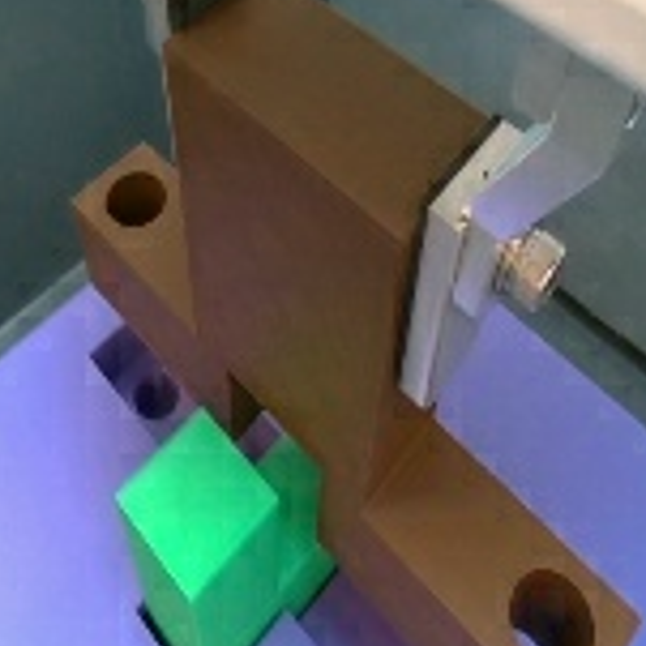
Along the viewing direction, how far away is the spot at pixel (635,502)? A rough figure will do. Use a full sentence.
The spot at pixel (635,502) lies at roughly 24 cm from the camera.
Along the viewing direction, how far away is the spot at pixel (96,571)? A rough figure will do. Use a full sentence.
The spot at pixel (96,571) lies at roughly 21 cm from the camera.
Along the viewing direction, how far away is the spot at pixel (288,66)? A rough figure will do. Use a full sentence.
The spot at pixel (288,66) lies at roughly 13 cm from the camera.
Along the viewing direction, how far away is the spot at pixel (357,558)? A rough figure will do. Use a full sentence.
The spot at pixel (357,558) lies at roughly 18 cm from the camera.
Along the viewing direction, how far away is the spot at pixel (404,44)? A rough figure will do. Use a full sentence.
The spot at pixel (404,44) lies at roughly 39 cm from the camera.
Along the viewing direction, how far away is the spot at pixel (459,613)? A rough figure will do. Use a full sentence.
The spot at pixel (459,613) lies at roughly 15 cm from the camera.
